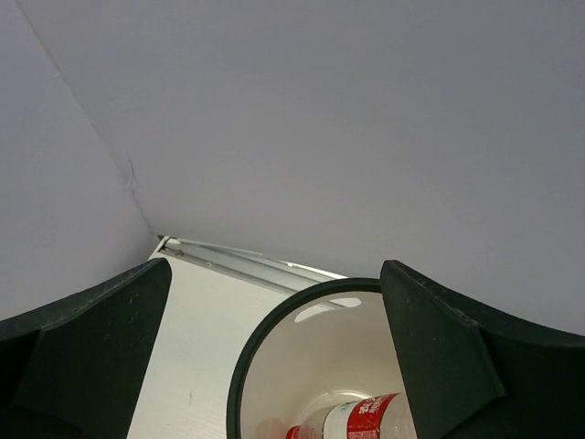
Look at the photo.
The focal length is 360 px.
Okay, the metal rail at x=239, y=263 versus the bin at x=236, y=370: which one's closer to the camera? the bin
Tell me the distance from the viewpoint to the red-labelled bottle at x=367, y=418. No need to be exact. 29 cm
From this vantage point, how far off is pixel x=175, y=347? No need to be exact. 53 cm
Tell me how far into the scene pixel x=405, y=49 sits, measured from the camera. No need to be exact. 28 cm
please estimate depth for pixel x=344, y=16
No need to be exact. 28 cm
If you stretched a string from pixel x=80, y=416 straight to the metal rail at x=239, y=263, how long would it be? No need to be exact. 53 cm
